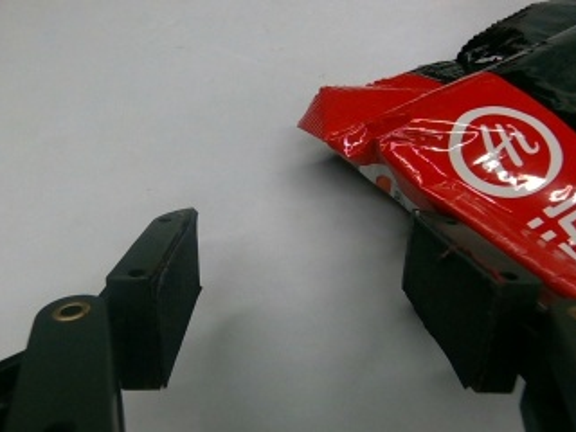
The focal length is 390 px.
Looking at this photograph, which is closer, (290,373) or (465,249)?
(465,249)

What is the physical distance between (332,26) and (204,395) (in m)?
0.187

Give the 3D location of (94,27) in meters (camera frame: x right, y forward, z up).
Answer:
(-0.117, 0.228, 0.114)

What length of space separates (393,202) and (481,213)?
42 millimetres

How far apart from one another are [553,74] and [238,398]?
13.0cm

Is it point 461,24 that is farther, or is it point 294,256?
point 461,24

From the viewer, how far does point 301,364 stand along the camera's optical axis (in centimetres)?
10.9

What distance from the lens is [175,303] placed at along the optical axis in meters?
0.079

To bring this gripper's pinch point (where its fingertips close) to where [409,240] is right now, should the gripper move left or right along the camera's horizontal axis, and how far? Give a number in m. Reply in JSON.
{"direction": "right", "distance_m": 0.025}

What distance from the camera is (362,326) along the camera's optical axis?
0.114 m

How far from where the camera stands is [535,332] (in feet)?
0.211

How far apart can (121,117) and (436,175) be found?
14.1 centimetres

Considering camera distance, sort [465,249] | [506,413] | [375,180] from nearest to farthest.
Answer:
[465,249] → [506,413] → [375,180]

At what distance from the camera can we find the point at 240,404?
104 mm

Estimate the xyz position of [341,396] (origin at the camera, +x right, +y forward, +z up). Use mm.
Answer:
(14, 104, -48)

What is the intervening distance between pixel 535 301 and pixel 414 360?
0.051 meters

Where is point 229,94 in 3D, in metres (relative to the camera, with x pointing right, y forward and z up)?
(-0.027, 0.180, 0.056)

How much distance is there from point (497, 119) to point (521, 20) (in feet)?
0.272

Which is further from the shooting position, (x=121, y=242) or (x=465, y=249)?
(x=121, y=242)

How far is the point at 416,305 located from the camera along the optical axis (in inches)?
3.53

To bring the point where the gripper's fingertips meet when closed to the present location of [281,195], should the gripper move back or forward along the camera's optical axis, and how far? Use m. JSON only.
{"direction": "forward", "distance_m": 0.030}

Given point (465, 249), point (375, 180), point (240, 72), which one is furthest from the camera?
point (240, 72)

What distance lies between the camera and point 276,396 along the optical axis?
0.342 feet

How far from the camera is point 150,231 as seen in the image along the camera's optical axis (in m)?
0.085

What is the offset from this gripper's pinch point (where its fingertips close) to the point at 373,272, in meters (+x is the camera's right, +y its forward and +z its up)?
(0.024, 0.010, -0.010)

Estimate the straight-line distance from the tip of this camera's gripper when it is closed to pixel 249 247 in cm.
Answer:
2.4

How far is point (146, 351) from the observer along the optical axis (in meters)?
0.069
